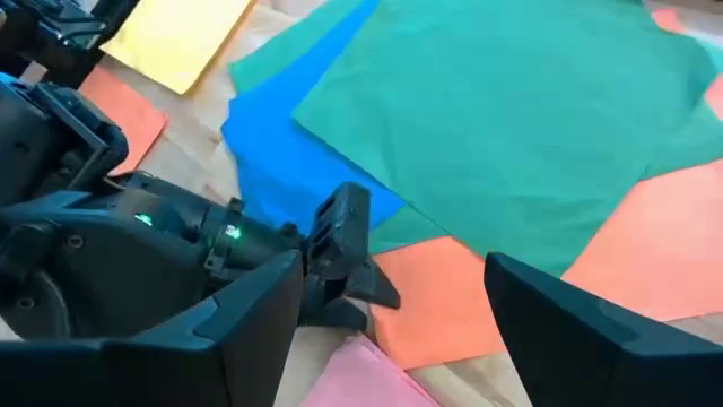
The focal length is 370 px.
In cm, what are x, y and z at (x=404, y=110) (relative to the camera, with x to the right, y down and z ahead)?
(4.3, -9.0, 35.6)

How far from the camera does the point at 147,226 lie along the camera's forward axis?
150 millimetres

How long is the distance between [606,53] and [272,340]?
34.8 centimetres

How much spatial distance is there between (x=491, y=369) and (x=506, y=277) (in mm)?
215

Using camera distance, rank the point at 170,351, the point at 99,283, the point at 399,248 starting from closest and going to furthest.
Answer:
the point at 170,351
the point at 99,283
the point at 399,248

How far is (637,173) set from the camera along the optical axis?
10.52 inches

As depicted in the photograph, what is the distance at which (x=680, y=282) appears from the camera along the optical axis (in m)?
0.24

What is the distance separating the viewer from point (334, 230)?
19.5 cm

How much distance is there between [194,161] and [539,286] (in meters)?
0.45

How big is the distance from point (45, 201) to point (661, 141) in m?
0.37

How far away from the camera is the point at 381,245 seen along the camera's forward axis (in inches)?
12.85

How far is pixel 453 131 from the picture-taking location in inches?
13.05

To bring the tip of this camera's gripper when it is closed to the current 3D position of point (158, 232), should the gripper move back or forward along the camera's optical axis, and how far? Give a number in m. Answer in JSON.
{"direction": "forward", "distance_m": 0.046}

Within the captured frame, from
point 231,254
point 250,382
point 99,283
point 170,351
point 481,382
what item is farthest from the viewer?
point 481,382

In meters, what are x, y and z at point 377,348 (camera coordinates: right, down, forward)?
(0.015, 0.122, 0.304)

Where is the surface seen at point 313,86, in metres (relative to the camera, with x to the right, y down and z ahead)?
(-0.053, -0.130, 0.409)

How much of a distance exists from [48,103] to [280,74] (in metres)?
0.28

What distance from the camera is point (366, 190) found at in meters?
0.23

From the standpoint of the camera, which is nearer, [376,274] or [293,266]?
[293,266]

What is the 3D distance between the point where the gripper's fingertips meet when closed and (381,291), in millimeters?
170

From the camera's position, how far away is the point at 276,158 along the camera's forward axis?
0.40 m

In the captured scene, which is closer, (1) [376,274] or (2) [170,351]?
(2) [170,351]

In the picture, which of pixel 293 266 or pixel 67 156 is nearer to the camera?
pixel 293 266

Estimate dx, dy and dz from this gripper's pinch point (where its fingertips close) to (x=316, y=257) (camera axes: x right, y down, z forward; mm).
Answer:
(-35, 12, 96)

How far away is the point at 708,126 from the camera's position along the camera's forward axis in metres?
0.26

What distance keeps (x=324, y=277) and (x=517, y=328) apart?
133 millimetres

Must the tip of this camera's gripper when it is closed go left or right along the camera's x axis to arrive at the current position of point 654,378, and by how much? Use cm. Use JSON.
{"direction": "right", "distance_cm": 3.2}
